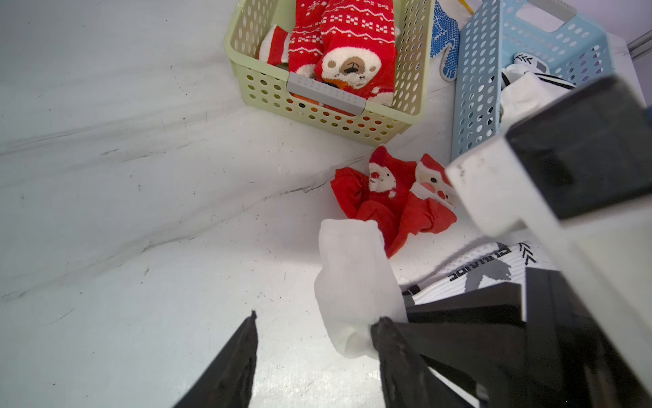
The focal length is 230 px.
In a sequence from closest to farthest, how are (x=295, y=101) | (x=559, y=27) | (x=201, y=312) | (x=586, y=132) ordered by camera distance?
(x=586, y=132), (x=201, y=312), (x=295, y=101), (x=559, y=27)

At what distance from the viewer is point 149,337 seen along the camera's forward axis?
0.705ft

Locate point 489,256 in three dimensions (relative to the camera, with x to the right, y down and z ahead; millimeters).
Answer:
(216, 66, 292)

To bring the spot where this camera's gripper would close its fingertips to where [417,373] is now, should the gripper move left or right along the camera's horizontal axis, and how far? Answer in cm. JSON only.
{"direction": "right", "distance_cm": 2.9}

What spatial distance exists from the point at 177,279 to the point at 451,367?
0.240 m

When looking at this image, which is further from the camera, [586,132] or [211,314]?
[211,314]

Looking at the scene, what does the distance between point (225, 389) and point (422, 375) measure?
0.183ft

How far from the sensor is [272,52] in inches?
11.12

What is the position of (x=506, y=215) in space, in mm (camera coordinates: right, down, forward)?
(60, 5, 74)

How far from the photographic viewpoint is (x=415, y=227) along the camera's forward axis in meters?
0.230

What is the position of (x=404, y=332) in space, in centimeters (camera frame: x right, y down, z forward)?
(4.4, 6.5, 12.1)

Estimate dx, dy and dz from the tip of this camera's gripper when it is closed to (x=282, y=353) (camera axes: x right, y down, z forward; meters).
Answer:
(-0.040, 0.096, 0.140)

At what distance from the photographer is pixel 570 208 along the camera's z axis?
0.208ft

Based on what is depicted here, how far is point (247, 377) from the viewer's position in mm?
81

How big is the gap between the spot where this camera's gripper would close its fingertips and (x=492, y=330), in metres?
0.073

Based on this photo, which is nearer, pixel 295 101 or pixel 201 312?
pixel 201 312

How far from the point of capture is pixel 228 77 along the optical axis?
0.959 ft

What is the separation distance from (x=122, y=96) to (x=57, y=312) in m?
0.213

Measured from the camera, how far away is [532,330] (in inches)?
3.53

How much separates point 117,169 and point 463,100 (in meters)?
0.450

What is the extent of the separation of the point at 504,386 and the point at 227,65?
362 millimetres

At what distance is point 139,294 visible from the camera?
0.221 metres

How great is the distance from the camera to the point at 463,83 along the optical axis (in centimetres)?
34.9

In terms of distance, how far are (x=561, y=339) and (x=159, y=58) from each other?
40.5 centimetres

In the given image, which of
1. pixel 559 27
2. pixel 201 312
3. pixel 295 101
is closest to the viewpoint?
pixel 201 312

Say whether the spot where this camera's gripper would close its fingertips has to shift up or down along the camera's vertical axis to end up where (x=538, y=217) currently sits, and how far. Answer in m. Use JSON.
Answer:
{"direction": "up", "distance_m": 0.046}
